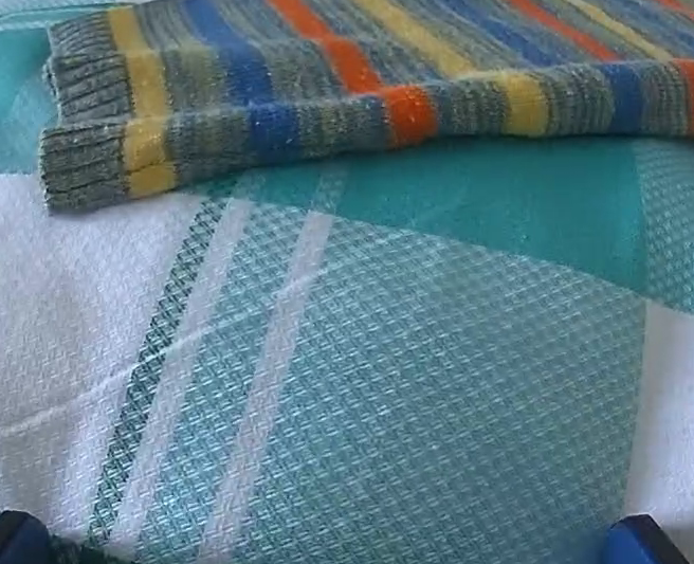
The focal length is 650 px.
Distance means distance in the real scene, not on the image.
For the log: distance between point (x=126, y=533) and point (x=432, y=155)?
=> roughly 9.8 centimetres
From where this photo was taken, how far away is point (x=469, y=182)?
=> roughly 13.5 centimetres
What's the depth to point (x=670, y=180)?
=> roughly 14.1 centimetres
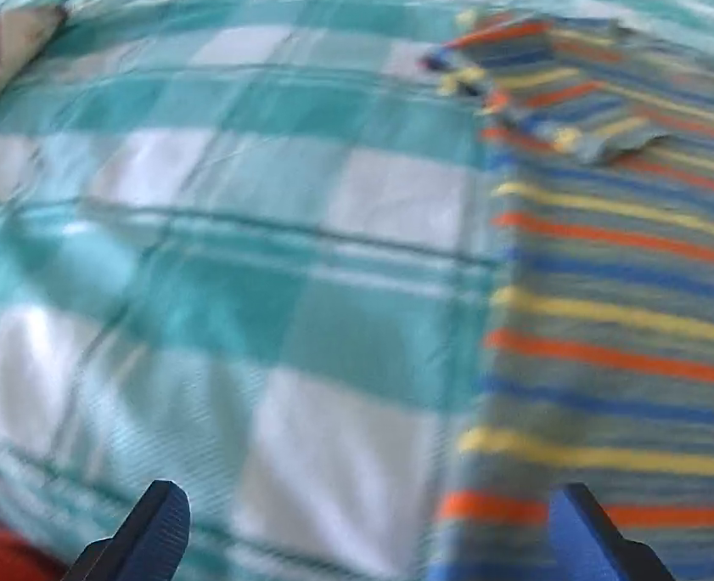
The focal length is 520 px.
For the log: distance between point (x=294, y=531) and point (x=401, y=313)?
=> roughly 11.4 centimetres
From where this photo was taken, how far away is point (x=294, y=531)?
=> roughly 18.5 centimetres
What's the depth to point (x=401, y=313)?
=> roughly 25.2 centimetres
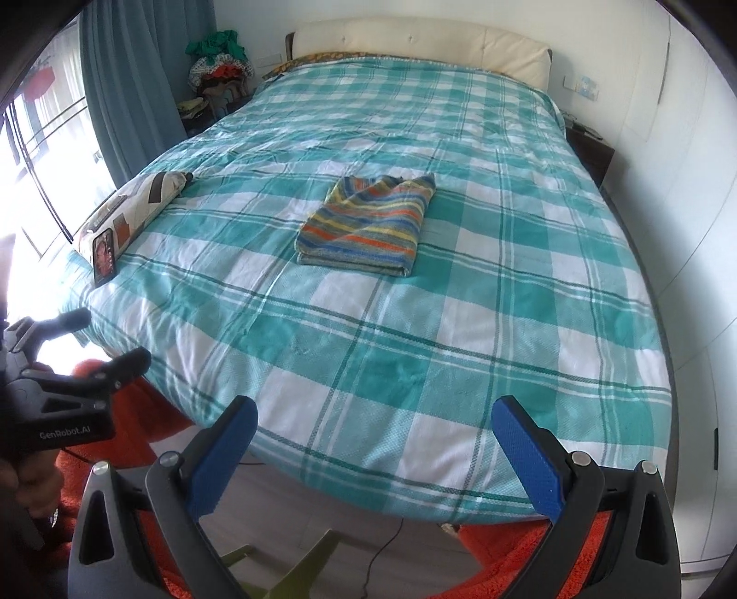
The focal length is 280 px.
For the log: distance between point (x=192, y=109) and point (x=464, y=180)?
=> roughly 212.5 centimetres
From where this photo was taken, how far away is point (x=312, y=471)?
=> roughly 27.2 centimetres
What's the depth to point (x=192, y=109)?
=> roughly 136.8 centimetres
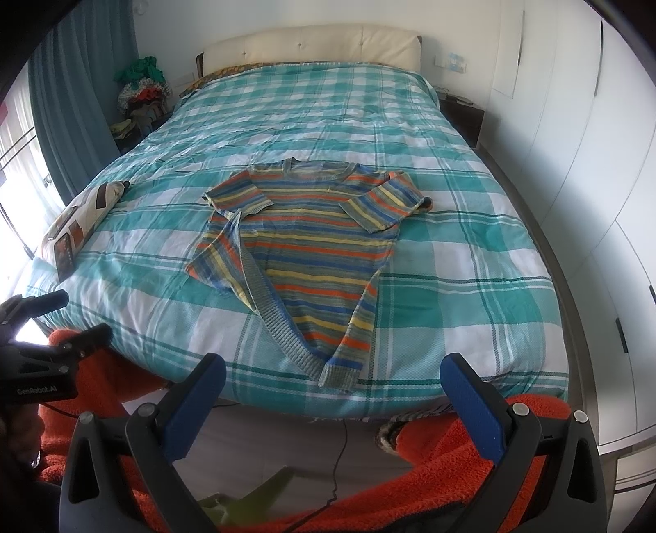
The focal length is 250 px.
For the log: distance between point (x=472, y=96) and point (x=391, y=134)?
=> roughly 149.3 centimetres
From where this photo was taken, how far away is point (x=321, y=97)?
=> roughly 108.8 centimetres
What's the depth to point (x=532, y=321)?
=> roughly 28.8 centimetres
